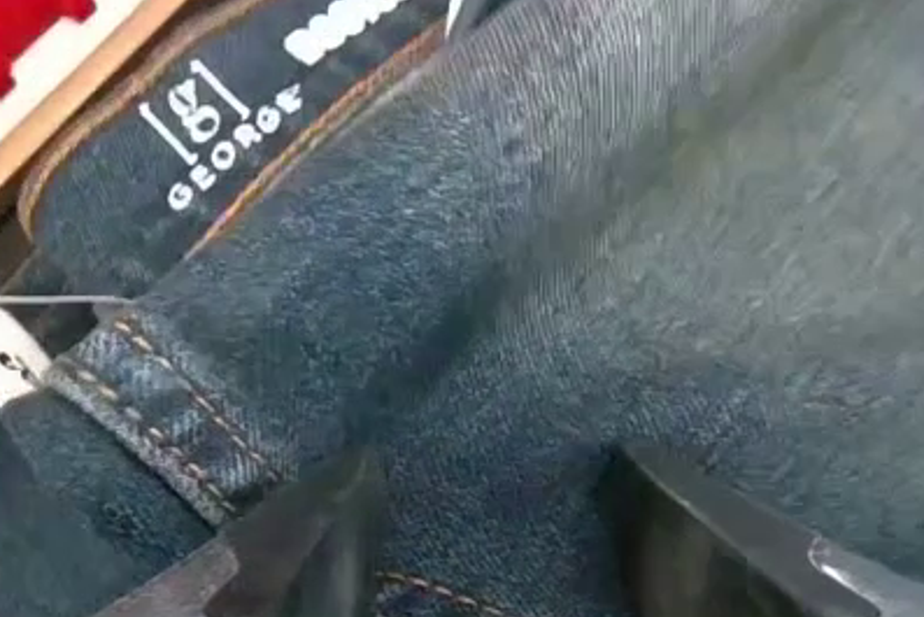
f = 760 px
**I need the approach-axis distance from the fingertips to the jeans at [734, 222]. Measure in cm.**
For the fingertips to be even with the jeans at [734, 222], the arm must advance 2.1 cm.

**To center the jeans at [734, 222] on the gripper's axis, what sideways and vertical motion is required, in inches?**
To line the gripper up with the jeans at [734, 222] in its own frame, it should move 1.5 in to the right and 1.3 in up.

